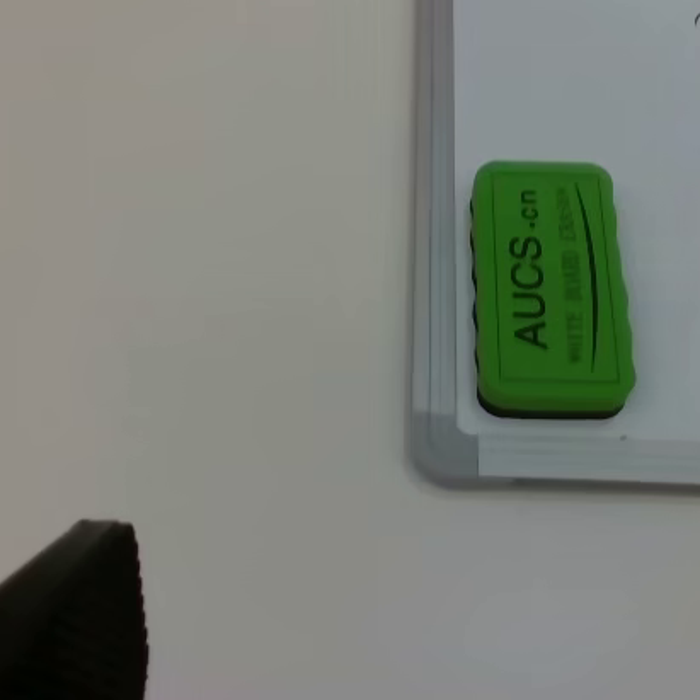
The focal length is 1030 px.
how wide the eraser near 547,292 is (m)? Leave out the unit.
0.059
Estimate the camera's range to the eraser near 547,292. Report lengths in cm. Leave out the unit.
40.1
